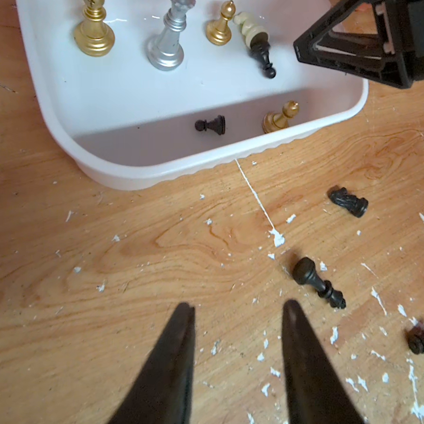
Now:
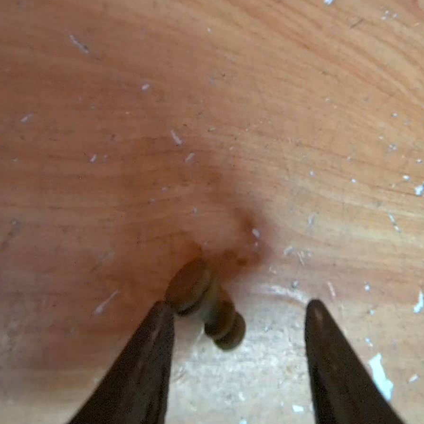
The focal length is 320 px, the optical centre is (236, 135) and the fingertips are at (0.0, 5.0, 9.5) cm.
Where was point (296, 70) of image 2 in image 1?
[98, 345]
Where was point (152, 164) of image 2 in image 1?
out of view
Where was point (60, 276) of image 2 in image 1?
out of view
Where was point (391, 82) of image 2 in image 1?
[164, 302]
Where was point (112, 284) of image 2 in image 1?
out of view
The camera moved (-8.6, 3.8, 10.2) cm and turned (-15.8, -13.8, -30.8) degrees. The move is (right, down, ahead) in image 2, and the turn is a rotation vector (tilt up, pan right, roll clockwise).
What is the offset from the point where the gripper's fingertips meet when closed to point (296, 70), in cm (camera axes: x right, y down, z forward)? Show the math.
In image 1: (98, 345)
Lens distortion: small
With the camera's turn undone = (98, 345) rotated by (15.8, 13.8, 30.8) degrees = (138, 166)
Shift in x = 138 - 296 = -158 px
Pixels from centre = 138 - 236 = -98 px
Depth = (focal length * move right - pixels from centre * move ahead) / shift = (320 * (-8.6) - (-98) * 10.2) / (-158) = (-2752 - (-999.6)) / (-158) = -1752.4 / (-158) = 11.1 cm
Right of the camera ~ 2.1 cm
Down from the camera ~ -2.1 cm
From the fingertips = (right, down, depth) - fingertips = (2.1, -2.1, 11.1) - (0.0, 5.0, 9.5) = (2.1, -7.1, 1.6) cm
If I closed now, would that point be between the fingertips? no
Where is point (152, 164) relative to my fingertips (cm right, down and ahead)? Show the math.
In image 1: out of view, so can't triangulate
Estimated depth ~ 10.2 cm
Right of the camera = (x - centre x) * depth / focal length = (152 - 236) * 10.2 / 320 = -2.7 cm
Down from the camera = (y - centre y) * depth / focal length = (164 - 135) * 10.2 / 320 = 0.9 cm
From the fingertips = (right, down, depth) - fingertips = (-2.7, 0.9, 10.2) - (0.0, 5.0, 9.5) = (-2.7, -4.1, 0.7) cm
If I closed now, would that point be between the fingertips? no
